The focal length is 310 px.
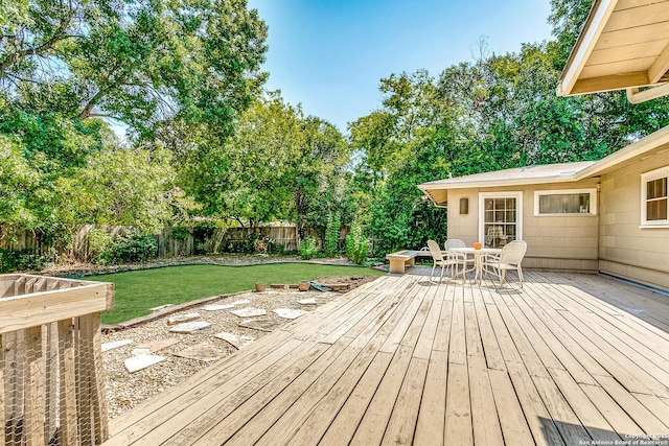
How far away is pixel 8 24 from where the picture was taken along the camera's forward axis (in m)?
5.96

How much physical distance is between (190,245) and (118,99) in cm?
622

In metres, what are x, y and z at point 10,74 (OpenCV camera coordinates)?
(-7.79, -3.57, 7.45)

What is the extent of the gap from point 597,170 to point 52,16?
41.0ft

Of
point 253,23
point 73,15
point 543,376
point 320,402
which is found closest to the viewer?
point 320,402

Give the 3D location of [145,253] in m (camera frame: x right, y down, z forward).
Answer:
(-6.61, 1.06, 10.84)

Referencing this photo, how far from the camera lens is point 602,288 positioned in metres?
5.26

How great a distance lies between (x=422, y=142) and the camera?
11883mm

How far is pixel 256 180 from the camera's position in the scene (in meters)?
13.2

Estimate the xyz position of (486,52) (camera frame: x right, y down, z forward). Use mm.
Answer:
(7537, -8444, 15328)

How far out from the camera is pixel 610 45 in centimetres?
256

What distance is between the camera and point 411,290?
5.32 meters

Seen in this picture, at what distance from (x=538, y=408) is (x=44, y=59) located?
11645mm

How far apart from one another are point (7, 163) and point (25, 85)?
11.4 feet

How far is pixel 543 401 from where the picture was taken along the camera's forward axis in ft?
6.15

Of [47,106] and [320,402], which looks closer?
[320,402]

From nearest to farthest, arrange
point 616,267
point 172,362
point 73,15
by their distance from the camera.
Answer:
point 172,362
point 616,267
point 73,15

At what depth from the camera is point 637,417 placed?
173 cm

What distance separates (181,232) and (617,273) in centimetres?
1354

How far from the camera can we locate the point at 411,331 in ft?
10.4

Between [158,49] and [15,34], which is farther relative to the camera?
[158,49]

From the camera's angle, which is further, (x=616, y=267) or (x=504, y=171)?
(x=504, y=171)

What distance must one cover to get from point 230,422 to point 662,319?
184 inches
